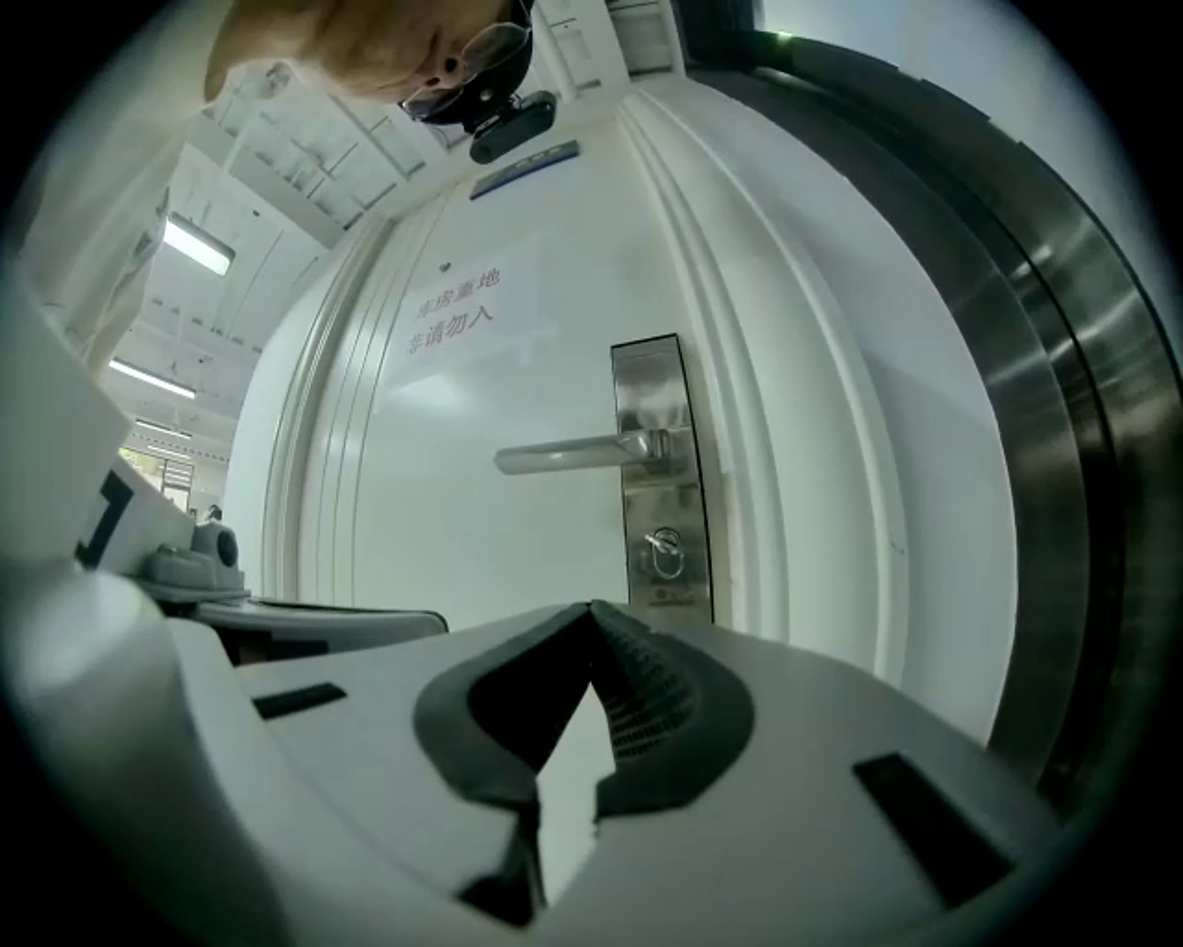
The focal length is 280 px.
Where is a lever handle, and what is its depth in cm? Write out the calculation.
Position in the image: (573, 452)
Opposite edges: (494, 460), (671, 443)
Apparent span = √((671 - 494)² + (460 - 443)²) = 178 px
Real span ≈ 13.3 cm
Distance = focal length · real span / apparent span = 280 · 13.3 / 178 = 20.9 cm
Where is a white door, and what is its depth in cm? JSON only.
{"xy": [463, 539], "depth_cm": 29.7}
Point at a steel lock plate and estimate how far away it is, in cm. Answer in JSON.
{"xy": [647, 380], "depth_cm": 25.7}
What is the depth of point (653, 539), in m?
0.221
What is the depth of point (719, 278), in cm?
22.3
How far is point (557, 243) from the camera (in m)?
0.355
